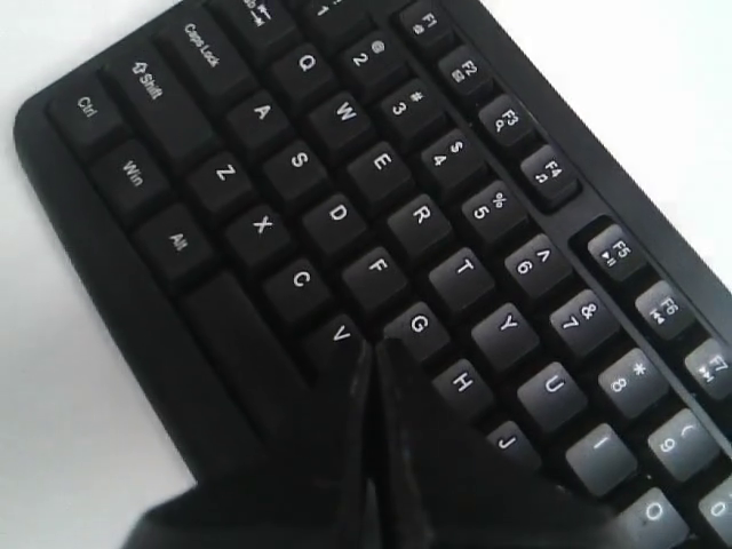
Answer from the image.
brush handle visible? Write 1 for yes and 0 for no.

0

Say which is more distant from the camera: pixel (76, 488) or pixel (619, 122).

Pixel (619, 122)

